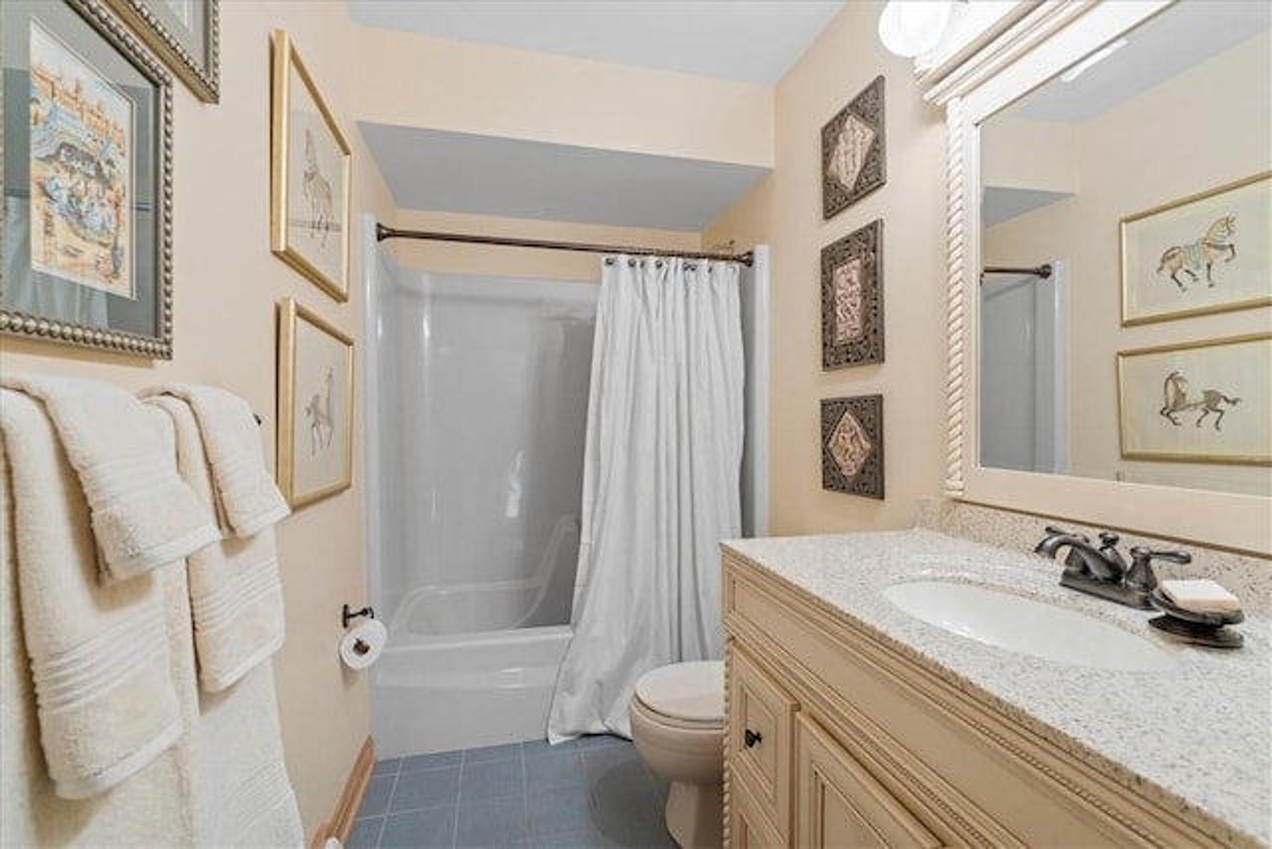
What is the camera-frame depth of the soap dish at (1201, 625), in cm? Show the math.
Edge pixels: (1155, 607), (1244, 638)
Real size across the view ≈ 12.0 cm
Apparent size = sqrt((1244 - 1155)^2 + (638 - 607)^2) = 94 px
Focal length ≈ 540 px
Depth = focal length * real size / apparent size = 540 * 12.0 / 94 = 68.9 cm
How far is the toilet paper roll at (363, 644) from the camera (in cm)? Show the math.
Edge pixels: (363, 617), (363, 670)
Real size across the view ≈ 16.0 cm
Apparent size = 670 - 617 = 53 px
Depth = focal length * real size / apparent size = 540 * 16.0 / 53 = 163.0 cm
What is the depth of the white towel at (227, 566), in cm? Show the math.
Edge pixels: (180, 386), (240, 682)
Real size across the view ≈ 37.4 cm
Apparent size = sqrt((240 - 180)^2 + (682 - 386)^2) = 302 px
Depth = focal length * real size / apparent size = 540 * 37.4 / 302 = 66.9 cm
